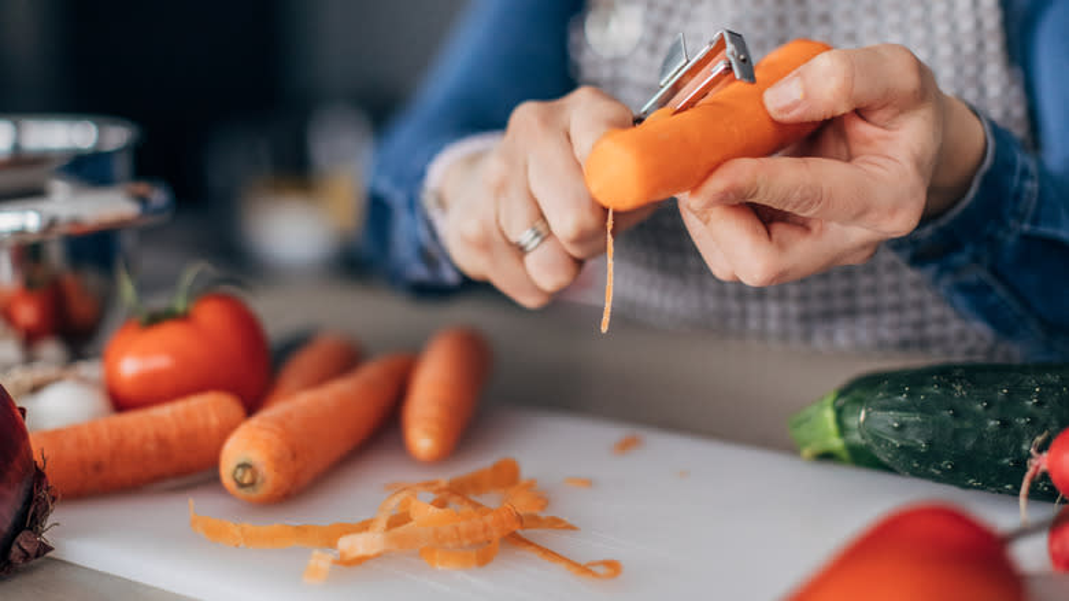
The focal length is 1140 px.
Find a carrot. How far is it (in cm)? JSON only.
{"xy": [694, 139], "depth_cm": 41.3}
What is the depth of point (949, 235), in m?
0.566
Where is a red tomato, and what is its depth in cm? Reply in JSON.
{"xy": [189, 356], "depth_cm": 57.0}
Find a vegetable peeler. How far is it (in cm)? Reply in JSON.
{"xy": [698, 72], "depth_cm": 44.4}
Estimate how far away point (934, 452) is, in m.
0.493
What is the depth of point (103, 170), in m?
0.668
